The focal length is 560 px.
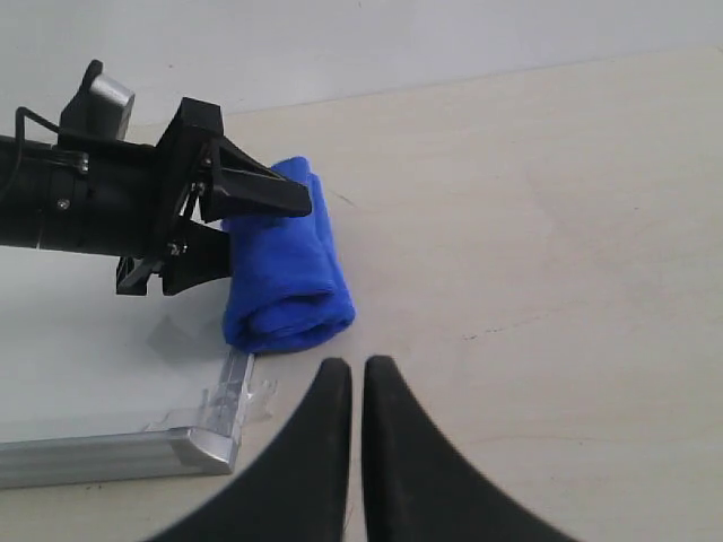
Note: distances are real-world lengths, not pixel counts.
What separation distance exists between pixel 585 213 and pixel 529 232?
0.05 meters

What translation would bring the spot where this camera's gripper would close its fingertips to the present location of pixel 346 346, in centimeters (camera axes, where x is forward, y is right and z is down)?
(23.1, -0.8, 3.1)

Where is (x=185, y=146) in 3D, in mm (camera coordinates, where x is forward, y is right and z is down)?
(281, -87, -51)

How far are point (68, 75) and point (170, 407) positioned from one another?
19.06 inches

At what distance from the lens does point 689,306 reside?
33.6cm

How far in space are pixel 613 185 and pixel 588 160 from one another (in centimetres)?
4.2

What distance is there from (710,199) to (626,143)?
95 mm

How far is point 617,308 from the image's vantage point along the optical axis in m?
0.34

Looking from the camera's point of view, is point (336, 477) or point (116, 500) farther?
point (116, 500)

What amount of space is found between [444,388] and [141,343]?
20.6cm

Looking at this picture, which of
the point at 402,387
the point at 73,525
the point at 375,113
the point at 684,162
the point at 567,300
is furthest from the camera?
the point at 375,113

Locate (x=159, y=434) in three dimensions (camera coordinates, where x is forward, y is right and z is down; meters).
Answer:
(0.285, -0.102, 0.095)

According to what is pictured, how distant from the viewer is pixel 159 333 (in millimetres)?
385

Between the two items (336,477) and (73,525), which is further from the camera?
(73,525)

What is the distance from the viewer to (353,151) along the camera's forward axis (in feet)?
1.80

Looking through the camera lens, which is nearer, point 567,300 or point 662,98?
point 567,300

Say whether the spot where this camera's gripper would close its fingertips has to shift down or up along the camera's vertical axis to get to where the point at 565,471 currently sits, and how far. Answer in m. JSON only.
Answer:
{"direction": "down", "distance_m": 0.075}

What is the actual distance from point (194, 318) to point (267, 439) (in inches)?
4.63

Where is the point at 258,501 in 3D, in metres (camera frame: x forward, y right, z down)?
(0.066, -0.012, 0.030)

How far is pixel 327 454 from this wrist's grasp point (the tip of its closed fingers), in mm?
42

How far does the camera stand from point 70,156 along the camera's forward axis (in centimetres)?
28.0

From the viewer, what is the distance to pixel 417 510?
6.5 centimetres

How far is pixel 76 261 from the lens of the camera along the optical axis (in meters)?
0.47

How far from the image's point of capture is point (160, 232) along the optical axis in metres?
0.30

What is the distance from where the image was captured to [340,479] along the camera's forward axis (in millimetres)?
73

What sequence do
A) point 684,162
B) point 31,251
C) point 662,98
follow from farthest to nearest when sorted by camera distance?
point 662,98, point 31,251, point 684,162

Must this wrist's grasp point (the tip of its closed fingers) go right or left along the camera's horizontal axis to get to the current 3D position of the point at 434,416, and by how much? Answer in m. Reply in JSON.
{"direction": "right", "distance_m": 0.041}
